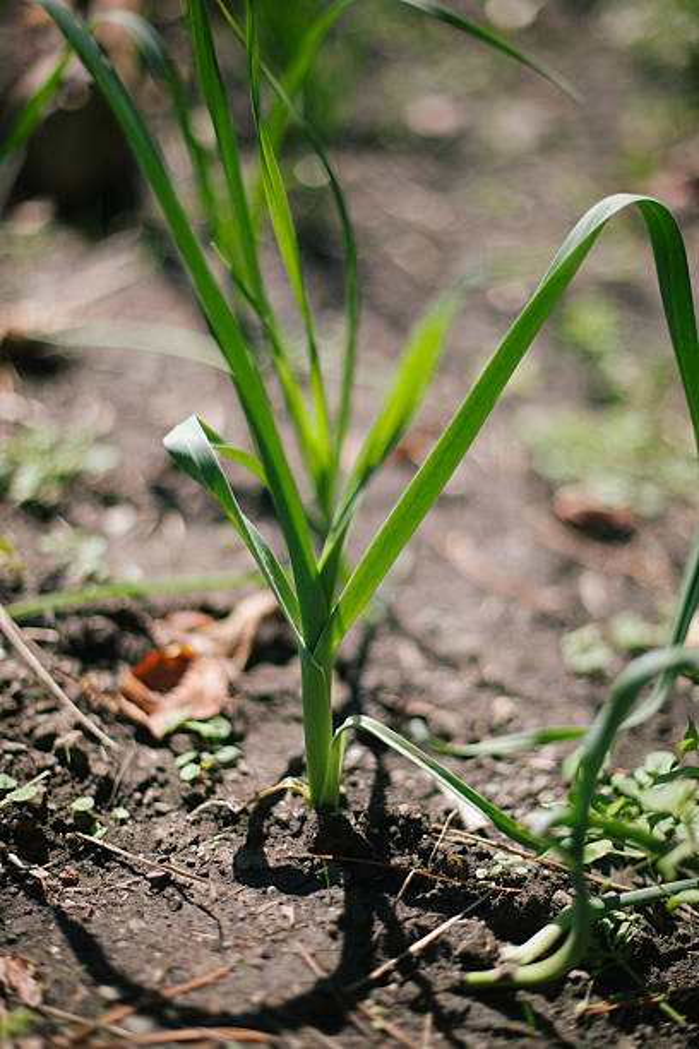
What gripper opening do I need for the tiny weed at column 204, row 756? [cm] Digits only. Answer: 2.4
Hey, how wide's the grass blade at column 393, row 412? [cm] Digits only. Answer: 1.0
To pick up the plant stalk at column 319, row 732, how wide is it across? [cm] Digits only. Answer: 0.9
